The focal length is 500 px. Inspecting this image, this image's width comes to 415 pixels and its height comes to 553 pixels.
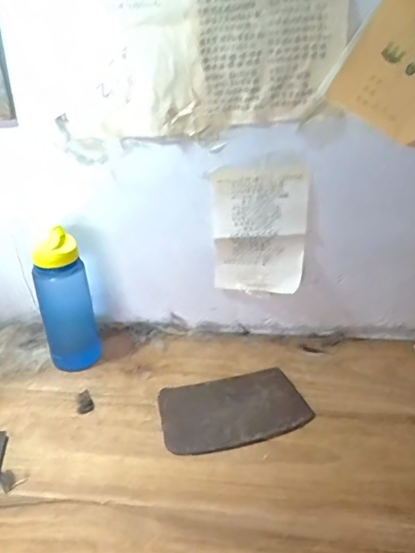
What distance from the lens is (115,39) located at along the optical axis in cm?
62.6

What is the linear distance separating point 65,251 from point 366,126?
1.399 feet

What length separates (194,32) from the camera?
0.611m

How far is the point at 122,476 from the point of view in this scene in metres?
0.609

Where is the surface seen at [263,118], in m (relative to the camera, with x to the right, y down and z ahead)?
(0.071, -0.200, 0.667)

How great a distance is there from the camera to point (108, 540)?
1.799ft

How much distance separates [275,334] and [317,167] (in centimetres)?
29.2

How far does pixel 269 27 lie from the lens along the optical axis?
23.94 inches

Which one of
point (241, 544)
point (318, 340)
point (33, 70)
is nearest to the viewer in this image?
point (241, 544)

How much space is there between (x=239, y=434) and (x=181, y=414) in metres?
0.090

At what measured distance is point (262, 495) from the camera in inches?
23.31

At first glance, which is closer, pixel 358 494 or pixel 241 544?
pixel 241 544

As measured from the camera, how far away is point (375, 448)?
2.153 ft

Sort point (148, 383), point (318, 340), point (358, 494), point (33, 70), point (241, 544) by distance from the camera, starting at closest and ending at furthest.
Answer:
point (241, 544), point (358, 494), point (33, 70), point (148, 383), point (318, 340)

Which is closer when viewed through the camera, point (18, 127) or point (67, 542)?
point (67, 542)

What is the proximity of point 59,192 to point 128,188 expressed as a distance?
0.356 feet

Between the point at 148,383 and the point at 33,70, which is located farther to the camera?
the point at 148,383

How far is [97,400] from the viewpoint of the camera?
29.07 inches

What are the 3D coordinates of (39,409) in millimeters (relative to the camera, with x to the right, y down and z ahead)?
(-251, 200, 726)

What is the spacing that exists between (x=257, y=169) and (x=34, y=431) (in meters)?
0.480

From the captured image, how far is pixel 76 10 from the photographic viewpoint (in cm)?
61.6

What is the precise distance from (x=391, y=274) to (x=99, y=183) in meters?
0.461

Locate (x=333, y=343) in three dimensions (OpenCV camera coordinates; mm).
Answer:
(215, 116, 863)
